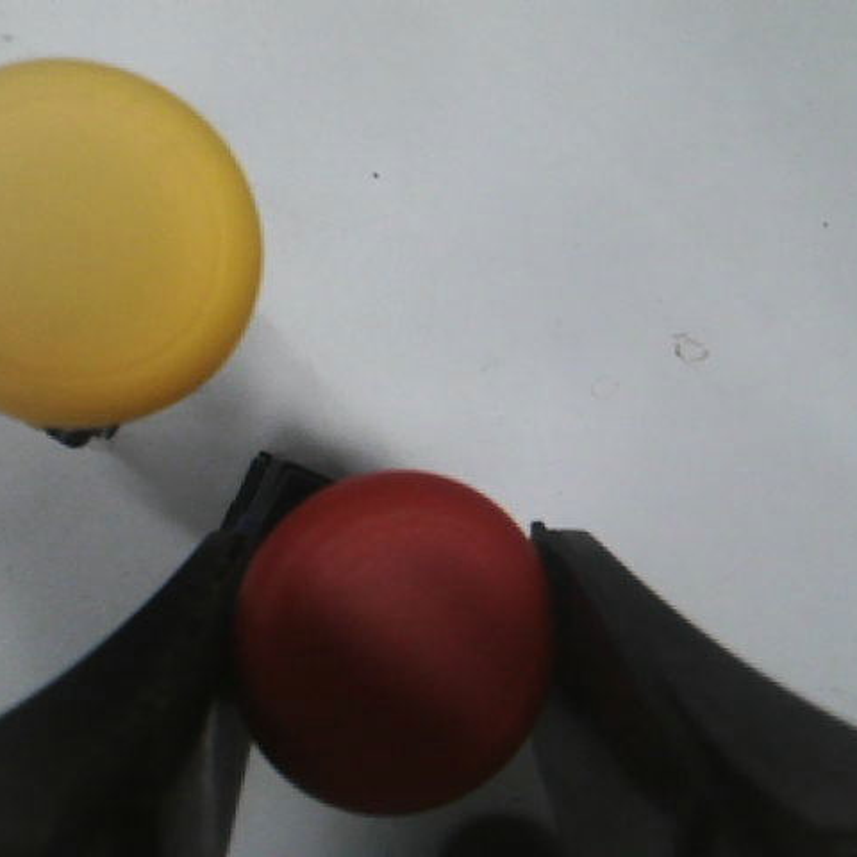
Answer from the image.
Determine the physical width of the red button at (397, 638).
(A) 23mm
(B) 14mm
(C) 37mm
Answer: (C)
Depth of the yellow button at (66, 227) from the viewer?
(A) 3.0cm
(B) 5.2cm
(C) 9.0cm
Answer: (C)
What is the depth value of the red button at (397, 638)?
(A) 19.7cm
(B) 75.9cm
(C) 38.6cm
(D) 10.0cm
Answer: (D)
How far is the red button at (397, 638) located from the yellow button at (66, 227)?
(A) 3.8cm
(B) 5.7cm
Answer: (B)
